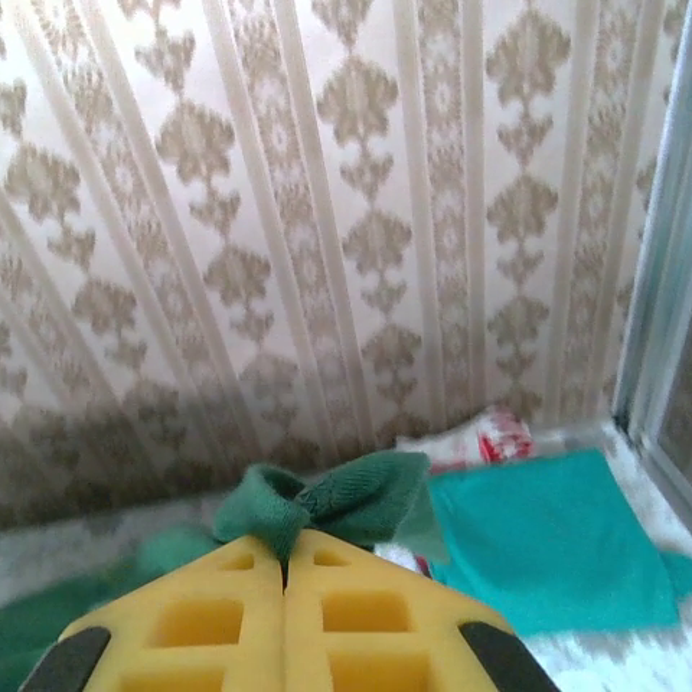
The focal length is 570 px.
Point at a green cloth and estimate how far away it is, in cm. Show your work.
Pixel: (548, 544)
Endpoints: (556, 458), (573, 630)
Size in pixels = √((573 − 556)² + (630 − 458)²) = 173 px
Physical size ≈ 16.8 cm
Depth = focal length × physical size ÷ size in pixels = 570 × 16.8 ÷ 173 = 55.4 cm
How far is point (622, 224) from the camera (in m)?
0.551
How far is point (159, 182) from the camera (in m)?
0.499
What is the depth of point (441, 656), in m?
0.057
